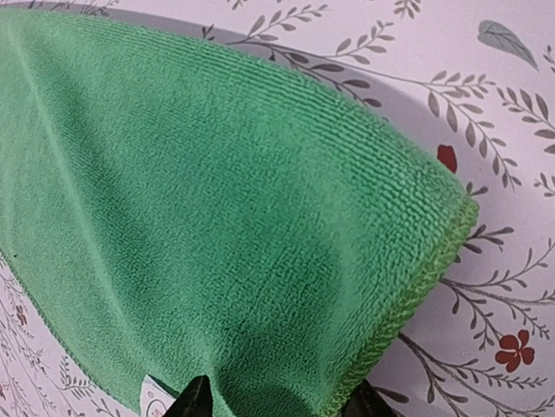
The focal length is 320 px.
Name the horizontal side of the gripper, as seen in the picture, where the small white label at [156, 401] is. left
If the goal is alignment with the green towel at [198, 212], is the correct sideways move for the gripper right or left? left
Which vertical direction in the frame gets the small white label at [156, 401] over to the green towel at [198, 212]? up
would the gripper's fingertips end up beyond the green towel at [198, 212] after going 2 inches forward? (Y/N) Y
